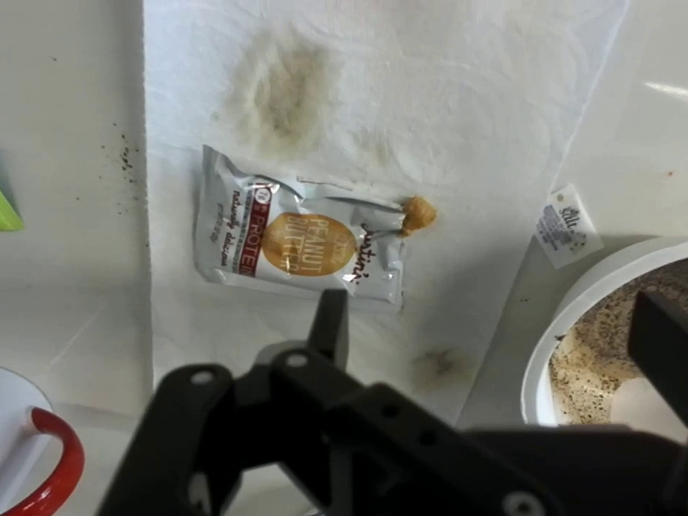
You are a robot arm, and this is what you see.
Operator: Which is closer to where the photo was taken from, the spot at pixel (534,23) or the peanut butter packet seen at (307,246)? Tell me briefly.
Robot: the spot at pixel (534,23)
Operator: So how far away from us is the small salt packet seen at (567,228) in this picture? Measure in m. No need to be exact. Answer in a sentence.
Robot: The camera is 0.25 m from the small salt packet seen at (567,228).
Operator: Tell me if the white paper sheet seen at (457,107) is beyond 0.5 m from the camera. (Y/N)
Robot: N.
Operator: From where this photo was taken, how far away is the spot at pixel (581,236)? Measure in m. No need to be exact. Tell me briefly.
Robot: 0.25 m from the camera.
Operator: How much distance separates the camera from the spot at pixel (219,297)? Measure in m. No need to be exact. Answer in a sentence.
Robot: I'd estimate 0.28 m.
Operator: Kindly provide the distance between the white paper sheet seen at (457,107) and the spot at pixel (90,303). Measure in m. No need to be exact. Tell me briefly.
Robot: Best guess: 0.21 m.
